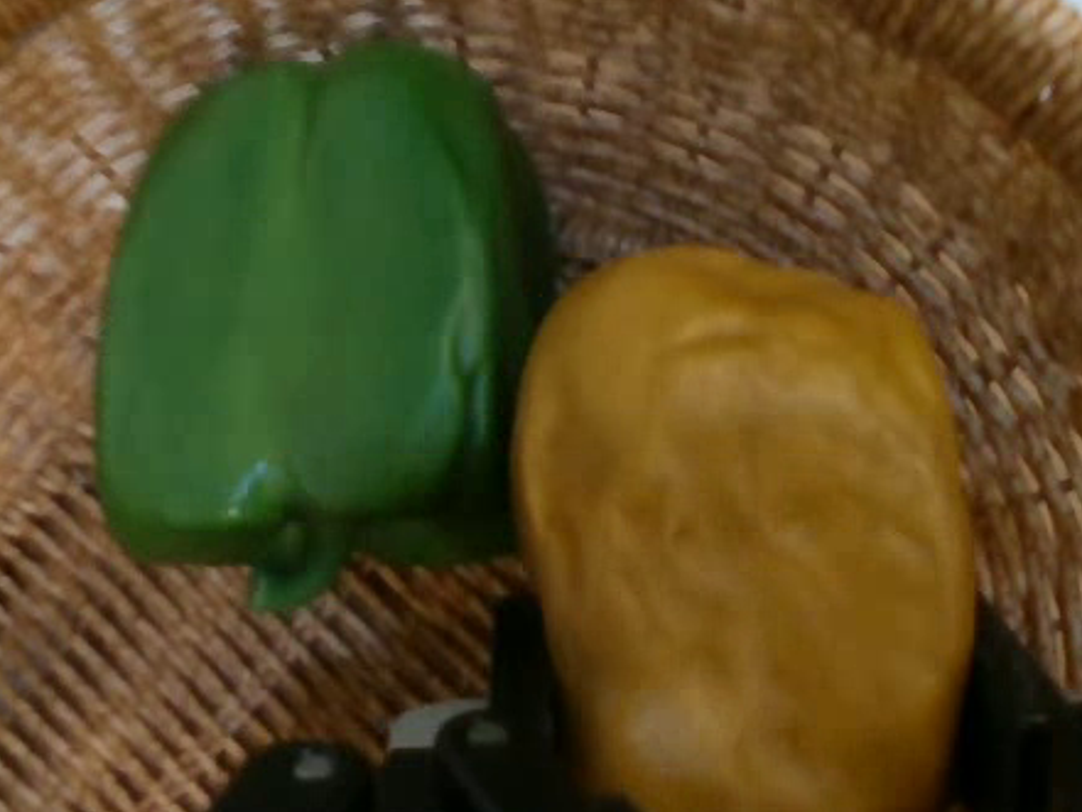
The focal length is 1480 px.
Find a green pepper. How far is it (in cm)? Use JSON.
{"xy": [320, 329], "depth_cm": 21.3}
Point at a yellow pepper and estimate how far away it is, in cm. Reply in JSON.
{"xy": [747, 538], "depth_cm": 15.6}
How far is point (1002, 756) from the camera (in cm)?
14.9
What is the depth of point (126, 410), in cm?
21.4
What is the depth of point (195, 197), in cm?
22.2
